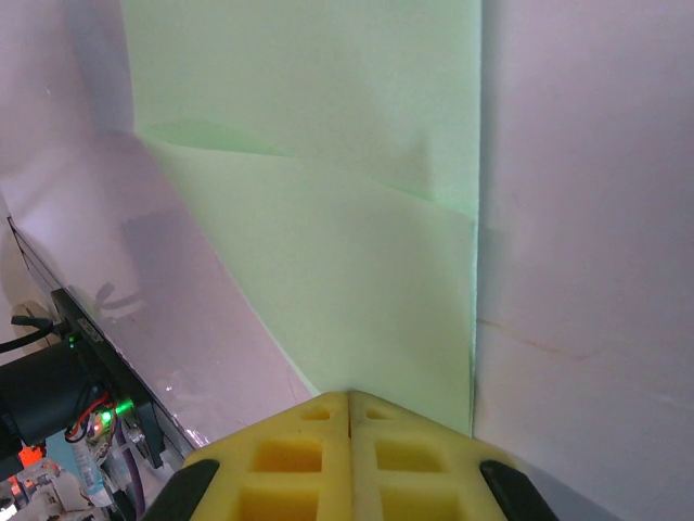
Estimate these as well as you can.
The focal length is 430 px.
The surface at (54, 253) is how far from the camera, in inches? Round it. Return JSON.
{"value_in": 14}
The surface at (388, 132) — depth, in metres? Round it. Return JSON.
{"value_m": 0.06}
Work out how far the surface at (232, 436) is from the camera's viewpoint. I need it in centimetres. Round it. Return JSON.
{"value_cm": 7}
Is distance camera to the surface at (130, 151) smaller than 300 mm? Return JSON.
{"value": true}
